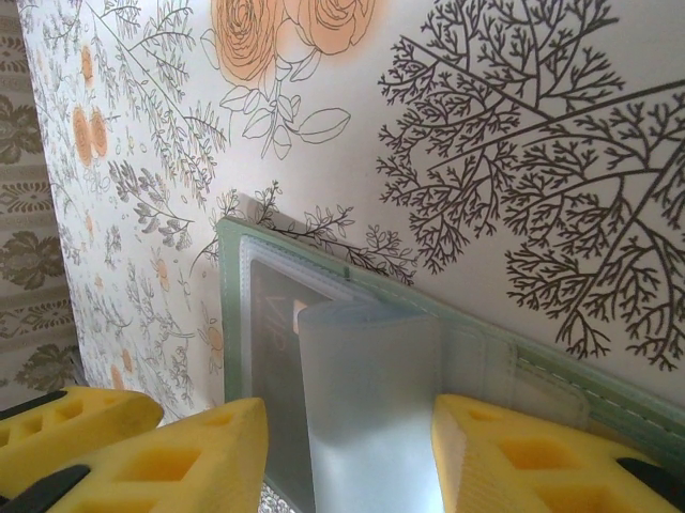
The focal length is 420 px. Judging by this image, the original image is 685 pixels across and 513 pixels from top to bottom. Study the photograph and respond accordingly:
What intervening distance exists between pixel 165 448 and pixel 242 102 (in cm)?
10.5

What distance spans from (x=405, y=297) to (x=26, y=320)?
543 mm

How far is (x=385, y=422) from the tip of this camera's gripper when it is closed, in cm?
0.8

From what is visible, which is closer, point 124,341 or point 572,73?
point 572,73

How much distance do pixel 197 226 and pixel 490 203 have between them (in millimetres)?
132

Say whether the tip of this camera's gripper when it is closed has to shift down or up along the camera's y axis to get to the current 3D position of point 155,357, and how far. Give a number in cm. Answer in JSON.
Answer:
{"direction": "down", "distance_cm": 2.8}

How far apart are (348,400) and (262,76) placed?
0.313ft

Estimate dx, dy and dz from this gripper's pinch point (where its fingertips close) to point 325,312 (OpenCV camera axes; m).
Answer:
(-0.006, -0.022, 0.008)

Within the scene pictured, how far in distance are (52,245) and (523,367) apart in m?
0.544

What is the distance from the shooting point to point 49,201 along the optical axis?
463mm

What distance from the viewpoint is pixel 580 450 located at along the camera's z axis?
0.065 m

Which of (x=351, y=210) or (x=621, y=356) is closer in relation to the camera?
(x=621, y=356)

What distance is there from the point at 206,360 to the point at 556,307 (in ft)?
0.552

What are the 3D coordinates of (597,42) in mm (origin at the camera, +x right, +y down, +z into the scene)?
(39, -33, 63)

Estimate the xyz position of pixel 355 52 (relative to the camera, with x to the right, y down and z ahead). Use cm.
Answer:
(0.2, -4.8, 9.8)

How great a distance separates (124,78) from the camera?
205mm

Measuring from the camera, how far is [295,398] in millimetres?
134

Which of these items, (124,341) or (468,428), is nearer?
(468,428)

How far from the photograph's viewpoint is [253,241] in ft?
0.466

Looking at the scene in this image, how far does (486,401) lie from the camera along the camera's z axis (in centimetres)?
8.9

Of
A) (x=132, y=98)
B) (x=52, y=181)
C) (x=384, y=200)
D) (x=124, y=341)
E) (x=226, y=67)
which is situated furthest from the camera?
(x=52, y=181)

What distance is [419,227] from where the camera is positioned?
94 millimetres

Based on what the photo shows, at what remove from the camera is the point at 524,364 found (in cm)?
8.1

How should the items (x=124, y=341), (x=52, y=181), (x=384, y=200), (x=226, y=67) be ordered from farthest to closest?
1. (x=52, y=181)
2. (x=124, y=341)
3. (x=226, y=67)
4. (x=384, y=200)

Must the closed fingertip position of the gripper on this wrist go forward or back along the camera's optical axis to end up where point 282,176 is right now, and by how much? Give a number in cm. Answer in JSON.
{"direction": "forward", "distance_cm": 3.4}

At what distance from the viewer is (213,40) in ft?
0.461

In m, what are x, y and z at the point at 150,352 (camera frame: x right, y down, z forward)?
(-0.124, 0.061, 0.264)
